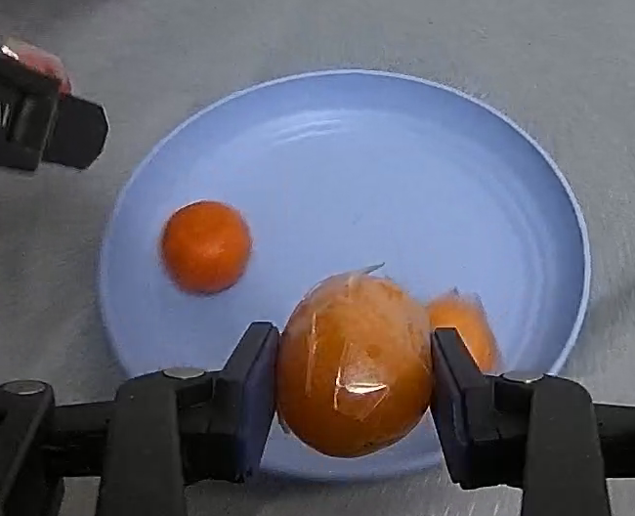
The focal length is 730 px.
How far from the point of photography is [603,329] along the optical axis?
0.287m

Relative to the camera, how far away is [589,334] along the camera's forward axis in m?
0.287

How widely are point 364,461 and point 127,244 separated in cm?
13.9

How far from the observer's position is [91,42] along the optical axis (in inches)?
15.95

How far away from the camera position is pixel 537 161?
12.46 inches

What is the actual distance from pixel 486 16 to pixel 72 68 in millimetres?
248

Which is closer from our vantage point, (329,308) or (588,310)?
(329,308)

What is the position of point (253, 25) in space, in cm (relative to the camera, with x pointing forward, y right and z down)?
(42.0, -3.9, -13.8)

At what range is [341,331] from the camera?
0.438ft

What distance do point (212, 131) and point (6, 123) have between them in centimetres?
22.7

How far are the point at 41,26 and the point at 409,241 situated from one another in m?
0.240

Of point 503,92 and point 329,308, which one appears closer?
point 329,308

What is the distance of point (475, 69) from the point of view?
1.282ft

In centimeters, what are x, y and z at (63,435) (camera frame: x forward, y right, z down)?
(9.2, -3.4, 2.4)

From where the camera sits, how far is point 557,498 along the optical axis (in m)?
0.070

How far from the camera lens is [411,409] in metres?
0.130

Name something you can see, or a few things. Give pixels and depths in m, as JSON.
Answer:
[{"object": "orange fruit", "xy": [207, 246], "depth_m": 0.298}, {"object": "wrapped orange", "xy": [354, 364], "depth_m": 0.129}]

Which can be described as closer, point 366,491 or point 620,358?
point 366,491
